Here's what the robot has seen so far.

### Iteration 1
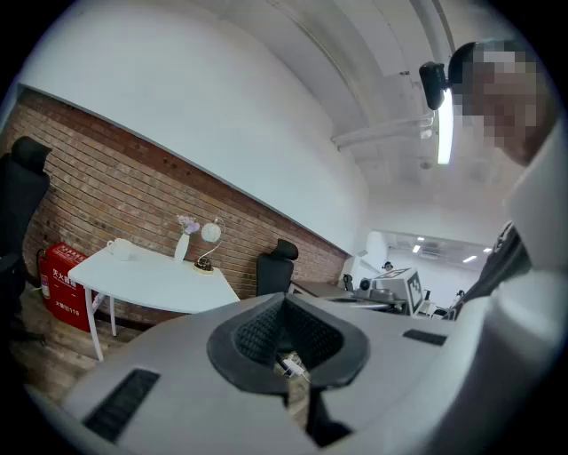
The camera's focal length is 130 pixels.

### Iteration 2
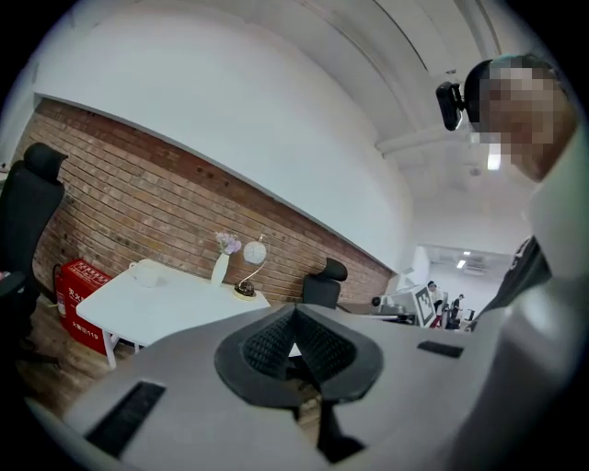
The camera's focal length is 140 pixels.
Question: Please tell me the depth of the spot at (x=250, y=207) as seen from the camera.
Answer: 0.93 metres

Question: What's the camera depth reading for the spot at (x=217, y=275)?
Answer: 0.75 metres

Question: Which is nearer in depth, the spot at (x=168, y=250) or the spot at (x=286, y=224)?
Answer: the spot at (x=168, y=250)

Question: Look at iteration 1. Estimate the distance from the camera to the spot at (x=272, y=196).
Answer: 1.20 metres

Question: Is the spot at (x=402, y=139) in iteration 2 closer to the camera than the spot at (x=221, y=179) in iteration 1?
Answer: no

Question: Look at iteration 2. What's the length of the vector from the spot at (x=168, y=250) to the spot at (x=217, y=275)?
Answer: 0.34 metres

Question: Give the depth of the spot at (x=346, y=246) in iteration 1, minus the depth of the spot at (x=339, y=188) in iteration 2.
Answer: 1.19 metres

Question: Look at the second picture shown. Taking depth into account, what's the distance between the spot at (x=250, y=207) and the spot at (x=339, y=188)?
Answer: 0.78 metres

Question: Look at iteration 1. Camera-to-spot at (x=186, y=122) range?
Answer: 0.65 metres

